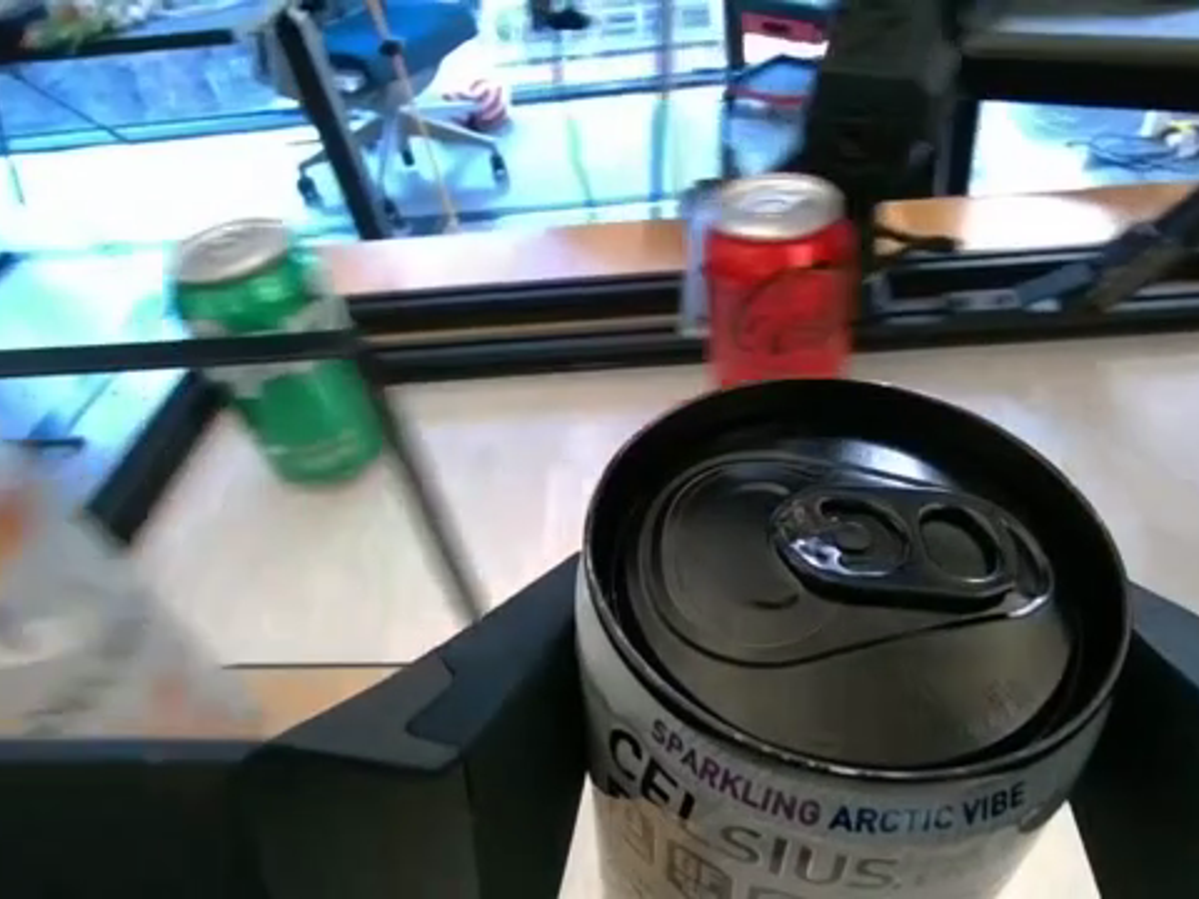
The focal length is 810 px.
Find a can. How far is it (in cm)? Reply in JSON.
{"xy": [848, 625], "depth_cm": 7.8}
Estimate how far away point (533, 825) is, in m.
0.079
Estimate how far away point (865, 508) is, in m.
0.087
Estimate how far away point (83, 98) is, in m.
2.884
